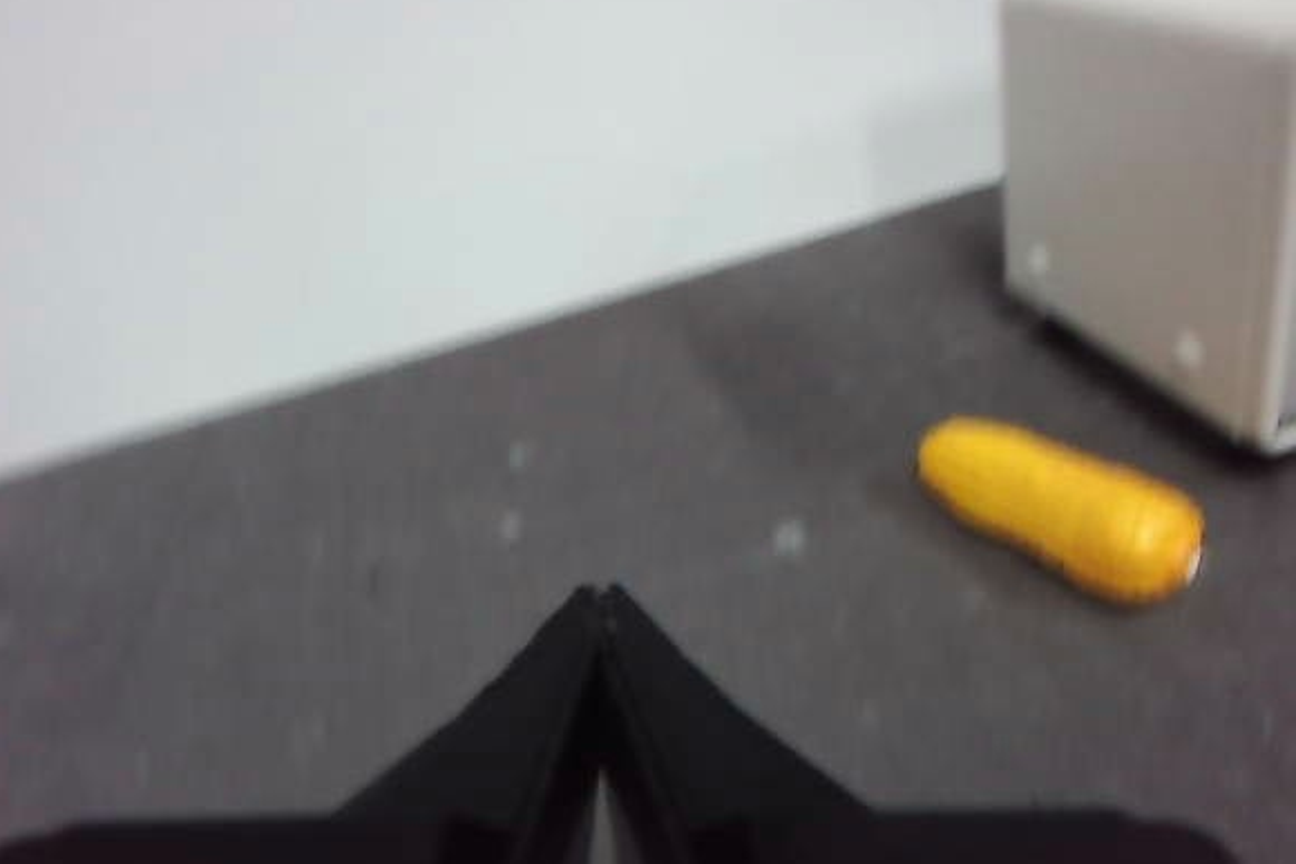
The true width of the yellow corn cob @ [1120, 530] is 48 millimeters.
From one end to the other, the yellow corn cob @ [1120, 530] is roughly 127 millimeters.
